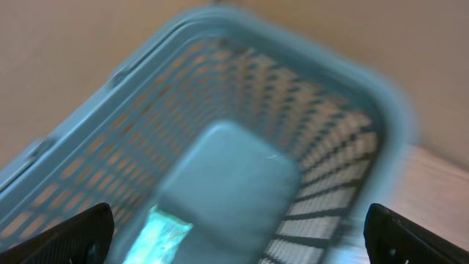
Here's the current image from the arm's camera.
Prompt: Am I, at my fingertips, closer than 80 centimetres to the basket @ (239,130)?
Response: Yes.

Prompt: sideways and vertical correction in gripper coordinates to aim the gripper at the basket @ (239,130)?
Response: 0.9 centimetres right, 14.1 centimetres down.

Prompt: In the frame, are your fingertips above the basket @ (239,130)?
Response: No.

